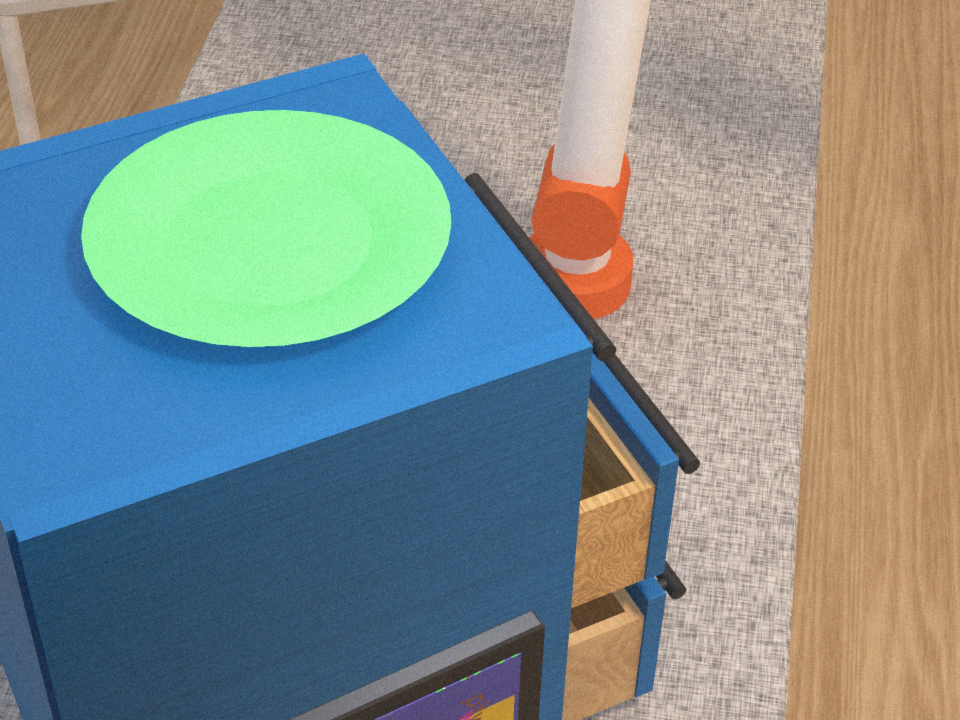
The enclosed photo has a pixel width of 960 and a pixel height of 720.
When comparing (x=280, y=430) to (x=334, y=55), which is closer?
(x=280, y=430)

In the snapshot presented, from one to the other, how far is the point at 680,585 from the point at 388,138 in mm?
355

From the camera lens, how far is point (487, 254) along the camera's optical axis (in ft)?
2.885

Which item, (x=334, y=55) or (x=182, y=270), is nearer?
(x=182, y=270)

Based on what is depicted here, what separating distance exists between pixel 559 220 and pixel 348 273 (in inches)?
18.82

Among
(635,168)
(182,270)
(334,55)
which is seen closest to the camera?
(182,270)

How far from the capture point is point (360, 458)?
31.86 inches

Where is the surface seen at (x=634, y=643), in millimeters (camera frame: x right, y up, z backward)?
(91, -168, -1074)

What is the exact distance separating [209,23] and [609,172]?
192.2 cm

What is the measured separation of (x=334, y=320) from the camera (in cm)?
82.5

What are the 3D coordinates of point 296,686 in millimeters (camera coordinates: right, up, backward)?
(-91, -162, -899)

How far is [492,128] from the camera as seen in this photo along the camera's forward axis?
1.554 metres

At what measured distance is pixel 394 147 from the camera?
91.5cm

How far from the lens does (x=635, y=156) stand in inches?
60.19

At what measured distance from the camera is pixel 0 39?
2.362 meters

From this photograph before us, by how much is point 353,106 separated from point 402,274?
15.2 cm

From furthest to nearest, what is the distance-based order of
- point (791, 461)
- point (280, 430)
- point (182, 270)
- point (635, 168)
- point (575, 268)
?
point (635, 168) → point (575, 268) → point (791, 461) → point (182, 270) → point (280, 430)

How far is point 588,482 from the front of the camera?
41.04 inches

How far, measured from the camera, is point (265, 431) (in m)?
0.792

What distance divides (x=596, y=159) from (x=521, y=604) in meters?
0.444

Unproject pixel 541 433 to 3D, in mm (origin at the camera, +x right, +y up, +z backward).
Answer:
(29, -35, -858)

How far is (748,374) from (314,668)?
0.546 m

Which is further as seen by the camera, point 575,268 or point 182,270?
point 575,268
